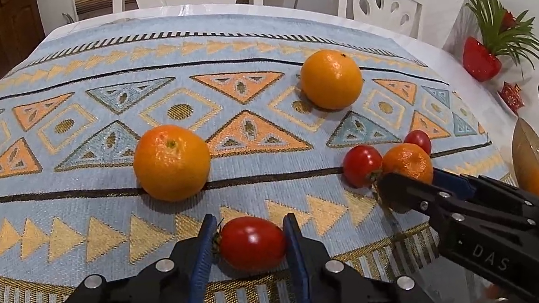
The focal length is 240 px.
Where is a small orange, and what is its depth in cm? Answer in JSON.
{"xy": [172, 158], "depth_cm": 11.9}
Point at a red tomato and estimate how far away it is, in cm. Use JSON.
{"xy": [251, 243], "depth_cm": 10.2}
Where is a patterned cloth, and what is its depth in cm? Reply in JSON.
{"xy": [42, 206], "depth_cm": 11.4}
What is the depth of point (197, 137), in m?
0.135
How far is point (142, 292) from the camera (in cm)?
6.2
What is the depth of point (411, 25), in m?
0.568
